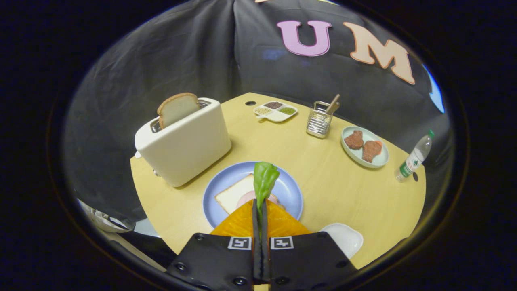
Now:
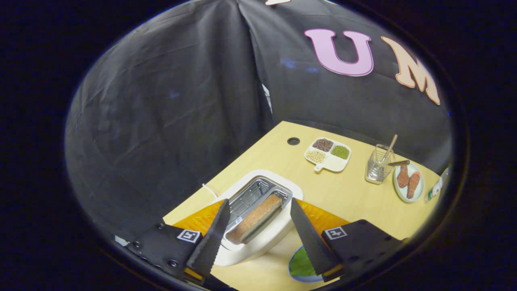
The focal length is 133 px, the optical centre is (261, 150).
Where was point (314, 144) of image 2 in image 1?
[265, 104]
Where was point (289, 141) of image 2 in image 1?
[247, 103]
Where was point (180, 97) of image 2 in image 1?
[169, 68]
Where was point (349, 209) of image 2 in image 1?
[281, 152]
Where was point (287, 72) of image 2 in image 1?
[257, 53]
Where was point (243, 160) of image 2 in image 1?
hidden
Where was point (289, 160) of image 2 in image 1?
[240, 114]
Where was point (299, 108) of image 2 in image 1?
[264, 82]
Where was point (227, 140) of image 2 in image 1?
hidden
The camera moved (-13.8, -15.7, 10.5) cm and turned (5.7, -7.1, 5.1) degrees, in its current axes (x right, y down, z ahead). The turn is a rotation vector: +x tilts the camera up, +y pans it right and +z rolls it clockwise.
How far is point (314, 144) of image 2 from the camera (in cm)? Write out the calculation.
Same point in image 1: (265, 104)
Lens distortion: too large to triangulate
Depth by eye ≈ 49.4 cm
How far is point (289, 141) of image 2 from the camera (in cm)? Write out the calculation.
Same point in image 1: (247, 103)
Lens distortion: too large to triangulate
Depth by eye ≈ 56.7 cm
